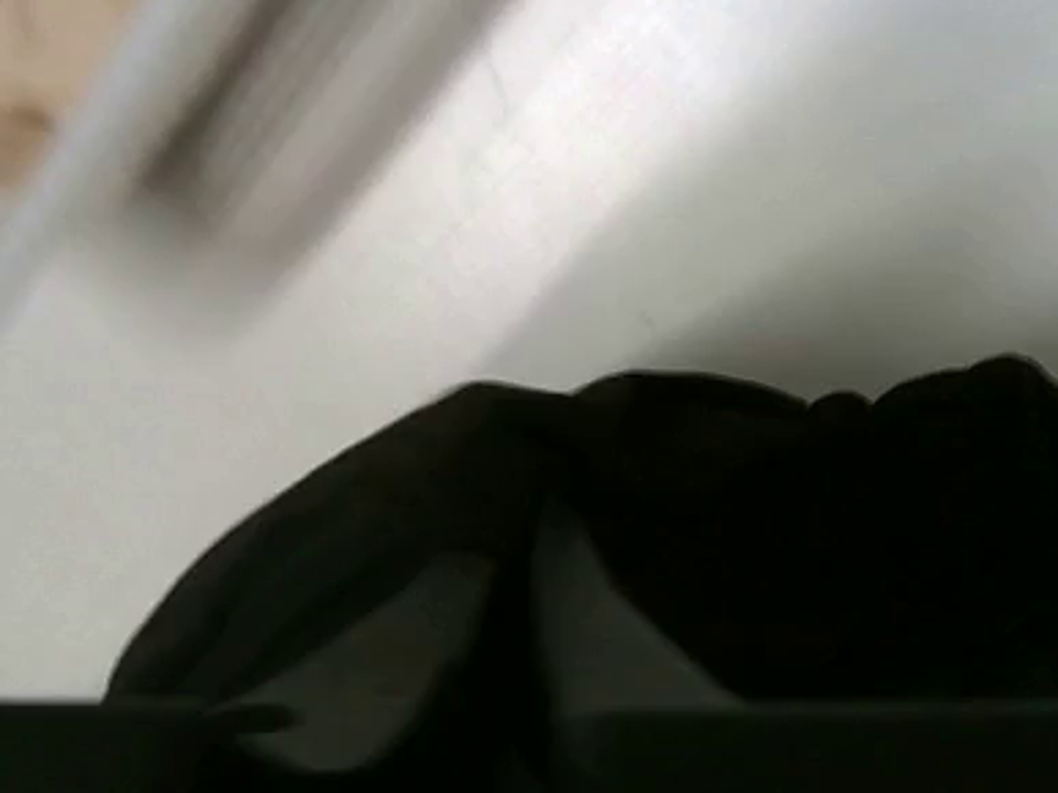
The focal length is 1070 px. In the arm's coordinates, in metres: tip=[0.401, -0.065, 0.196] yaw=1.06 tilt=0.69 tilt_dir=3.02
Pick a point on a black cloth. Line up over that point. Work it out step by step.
Black cloth: at (966, 534)
Spot straight below the gripper: (736, 306)
Error right in the picture: about 0.066 m
Error up in the picture: about -0.040 m
Picture right, in the arm's axes = (cos(yaw), sin(yaw)) = (cos(1.06), sin(1.06)) = (0.489, 0.872)
Picture up, in the arm's axes = (-sin(yaw), cos(yaw)) = (-0.872, 0.489)
Move = error right * picture right + error up * picture up = 0.066 * (0.489, 0.872) + (-0.040) * (-0.872, 0.489) = (0.067, 0.038) m
New position = tip + move = (0.401, -0.065) + (0.067, 0.038) = (0.468, -0.027) m
Length of the move = sqrt(0.067^2 + 0.038^2) = 0.077 m
Lined up before the move (within 0.02 m)? 0.077 >= 0.02, so no
